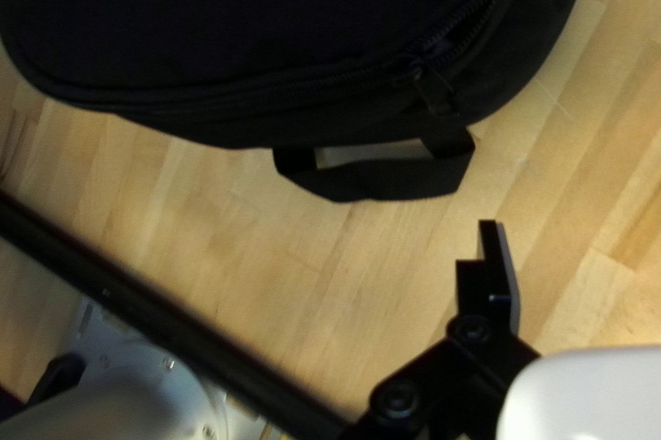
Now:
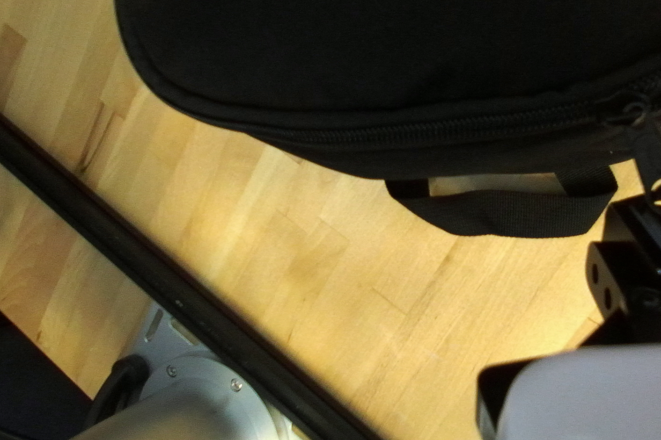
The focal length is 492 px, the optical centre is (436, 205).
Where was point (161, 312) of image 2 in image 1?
[91, 306]
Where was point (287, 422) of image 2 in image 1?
[221, 393]
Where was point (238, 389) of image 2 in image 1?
[170, 367]
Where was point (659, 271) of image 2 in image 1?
on the gripper
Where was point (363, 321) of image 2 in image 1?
[282, 285]
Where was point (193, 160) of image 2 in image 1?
[107, 155]
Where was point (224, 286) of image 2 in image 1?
[149, 272]
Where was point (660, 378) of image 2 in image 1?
on the gripper
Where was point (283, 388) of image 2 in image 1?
[213, 359]
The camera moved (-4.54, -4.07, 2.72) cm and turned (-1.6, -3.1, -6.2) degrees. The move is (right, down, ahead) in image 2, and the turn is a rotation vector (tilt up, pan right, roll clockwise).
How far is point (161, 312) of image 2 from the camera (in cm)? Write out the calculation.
Match in image 1: (91, 306)
Lens distortion: small
Without the rotation = (91, 306) rotated by (1.6, 3.1, 6.2) degrees = (123, 254)
Parallax in y = 254 - 312 = -58 px
Pixels from centre = 254 - 205 = 49 px
Depth = (focal length * move down - pixels from centre * move ahead) / parallax = (492 * (-4.07) - 49 * 2.72) / (-58) = (-2002.44 - 133.28) / (-58) = -2135.72 / (-58) = 36.8 cm
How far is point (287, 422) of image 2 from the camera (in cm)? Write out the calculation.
Match in image 1: (221, 393)
Lens distortion: small
Without the rotation = (221, 393) rotated by (1.6, 3.1, 6.2) degrees = (236, 351)
Parallax in y = 351 - 422 = -71 px
Pixels from centre = 351 - 205 = 146 px
Depth = (focal length * move down - pixels from centre * move ahead) / parallax = (492 * (-4.07) - 146 * 2.72) / (-71) = (-2002.44 - 397.12) / (-71) = -2399.56 / (-71) = 33.8 cm
